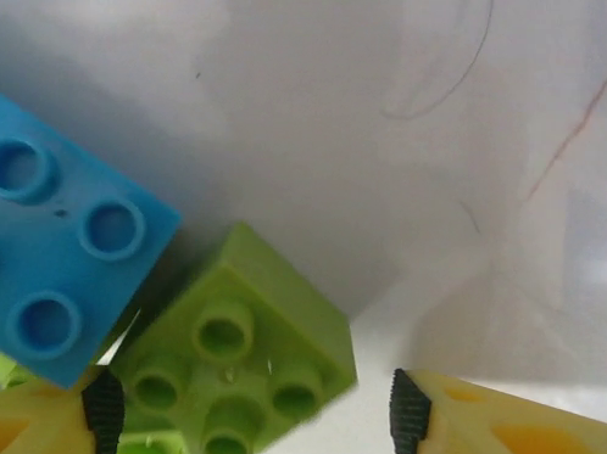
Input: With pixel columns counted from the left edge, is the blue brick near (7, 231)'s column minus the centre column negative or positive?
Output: negative
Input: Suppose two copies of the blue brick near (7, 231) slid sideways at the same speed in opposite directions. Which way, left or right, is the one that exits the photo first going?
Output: left
